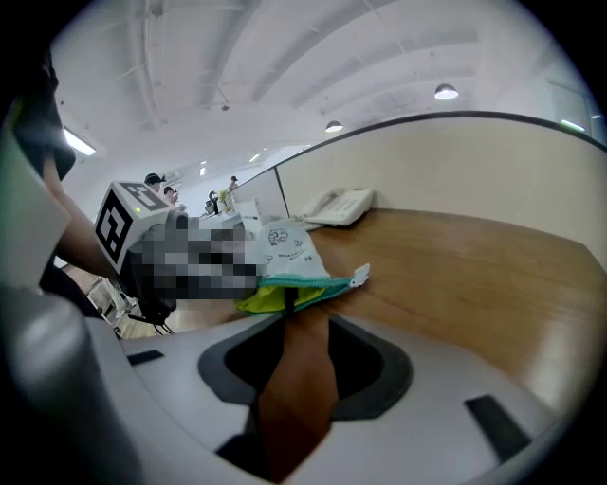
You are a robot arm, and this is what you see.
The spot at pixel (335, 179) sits 0.526 metres from the camera.
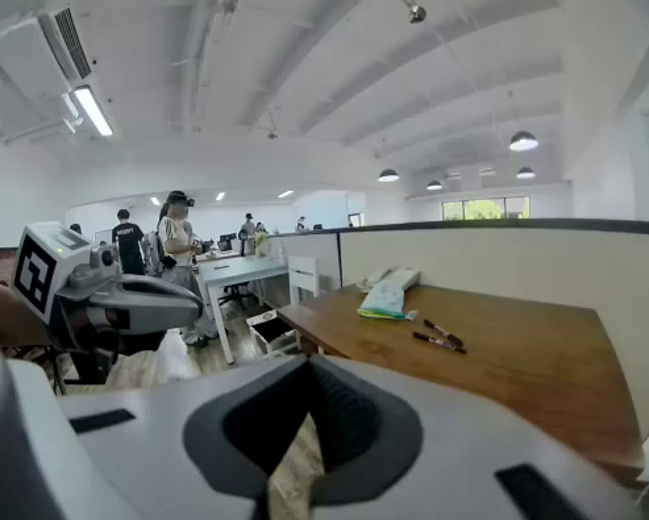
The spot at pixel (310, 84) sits 2.736 metres from the camera.
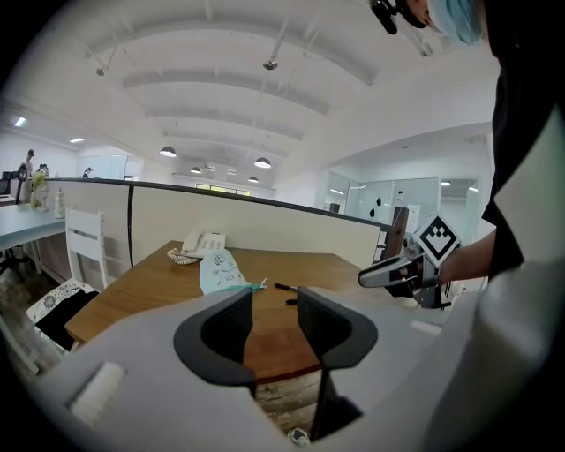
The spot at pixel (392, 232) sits 1.255 metres from the camera.
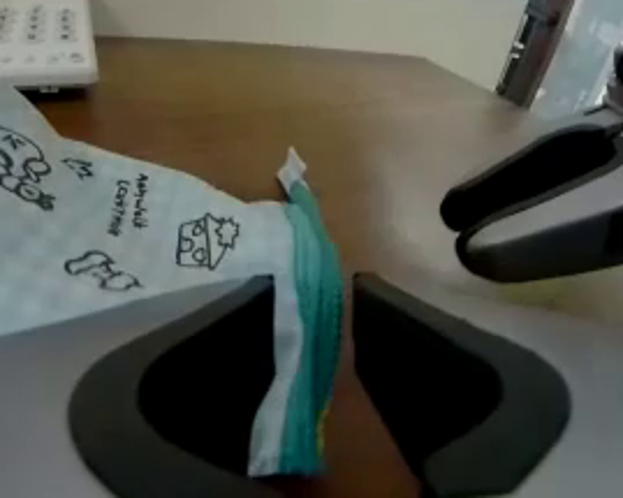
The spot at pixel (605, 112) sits 0.142 metres from the camera.
